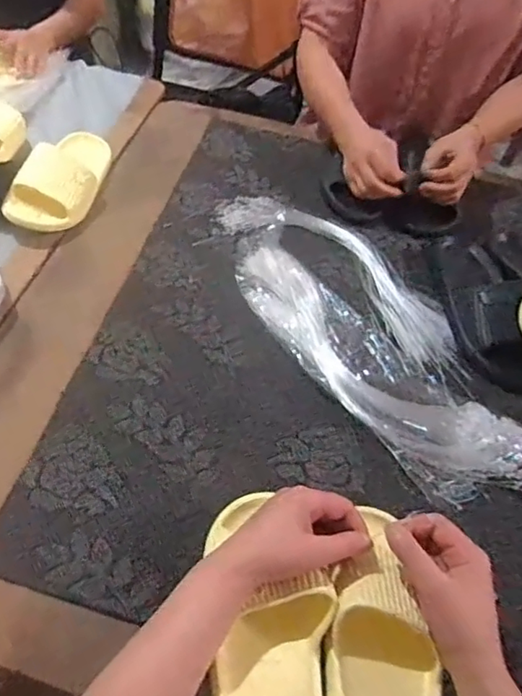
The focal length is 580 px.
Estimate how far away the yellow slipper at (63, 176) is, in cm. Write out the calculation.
Edge pixels: (82, 131), (34, 231)
Physical size parallel to the image plane ≈ 16.6 cm
Apparent size = sqrt((82 - 34)^2 + (231 - 131)^2) = 111 px
Depth = focal length * physical size / apparent size = 580 * 16.6 / 111 = 86.7 cm
